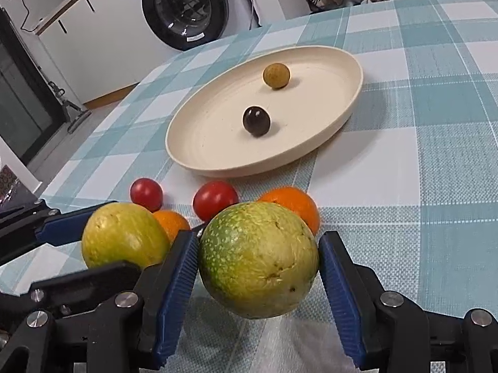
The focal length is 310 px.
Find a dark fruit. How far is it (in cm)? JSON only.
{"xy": [256, 121], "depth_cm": 26.8}
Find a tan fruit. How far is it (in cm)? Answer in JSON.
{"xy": [277, 76], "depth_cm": 31.8}
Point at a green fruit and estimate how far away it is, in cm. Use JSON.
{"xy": [260, 260], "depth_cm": 10.0}
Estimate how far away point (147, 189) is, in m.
0.252
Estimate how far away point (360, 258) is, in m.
0.160
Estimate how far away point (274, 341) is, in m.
0.143
